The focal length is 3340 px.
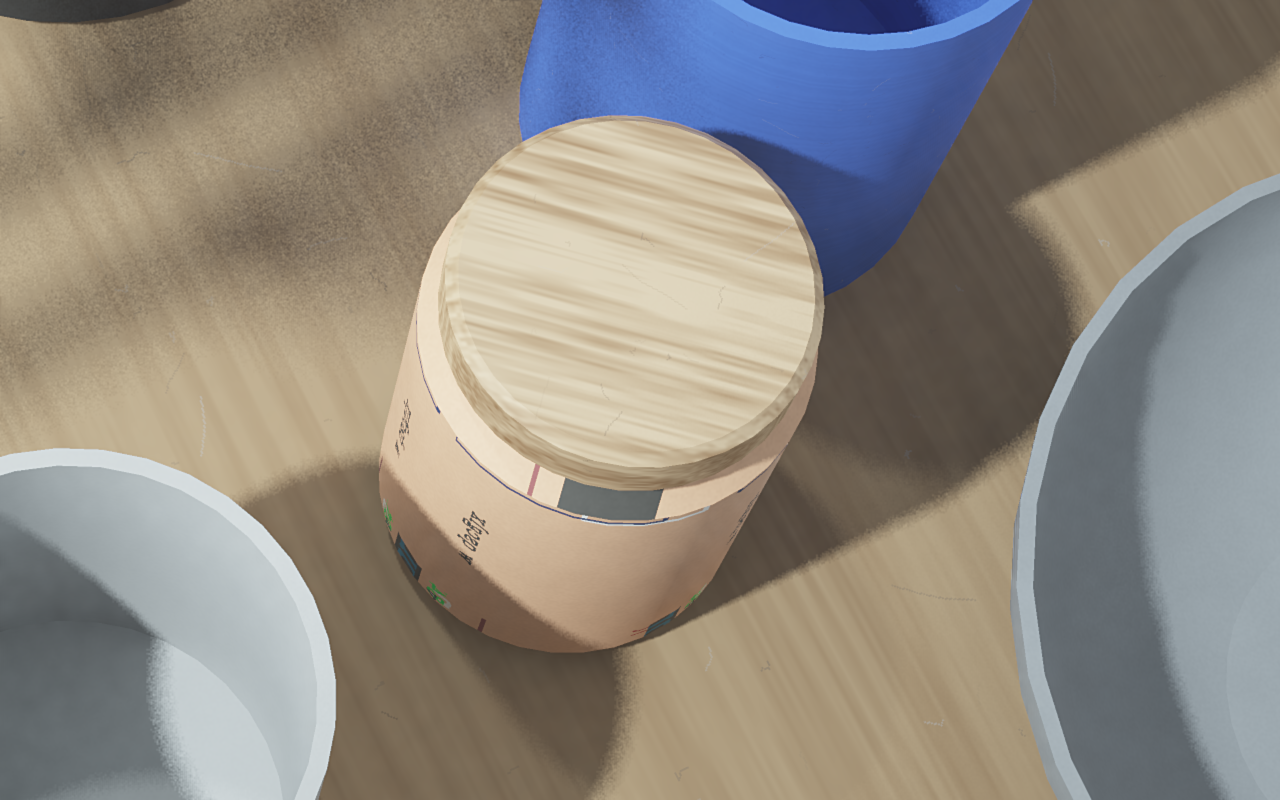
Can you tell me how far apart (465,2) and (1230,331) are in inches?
6.61

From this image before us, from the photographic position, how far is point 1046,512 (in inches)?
24.38

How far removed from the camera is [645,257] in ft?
1.822

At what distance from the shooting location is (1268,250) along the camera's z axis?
645 mm

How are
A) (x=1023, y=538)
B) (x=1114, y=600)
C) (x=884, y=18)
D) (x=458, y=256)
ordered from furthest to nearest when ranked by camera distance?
(x=884, y=18) → (x=1114, y=600) → (x=1023, y=538) → (x=458, y=256)

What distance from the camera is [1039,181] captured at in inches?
27.04

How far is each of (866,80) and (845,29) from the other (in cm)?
11.7

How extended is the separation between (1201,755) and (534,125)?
0.585ft

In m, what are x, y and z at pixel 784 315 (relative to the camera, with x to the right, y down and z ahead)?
(0.024, -0.014, 0.555)

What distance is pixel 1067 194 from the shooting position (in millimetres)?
687

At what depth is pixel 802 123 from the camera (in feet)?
1.926

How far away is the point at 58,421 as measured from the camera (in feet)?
2.077

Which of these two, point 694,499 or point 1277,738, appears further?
point 1277,738

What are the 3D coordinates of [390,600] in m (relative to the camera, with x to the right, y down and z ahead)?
(-0.047, 0.038, 0.630)

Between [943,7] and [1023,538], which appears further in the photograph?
[943,7]

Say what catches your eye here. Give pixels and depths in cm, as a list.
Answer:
- jar (598, 381): 54.5 cm

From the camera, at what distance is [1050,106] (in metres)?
0.694

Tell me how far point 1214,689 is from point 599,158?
17.5 cm
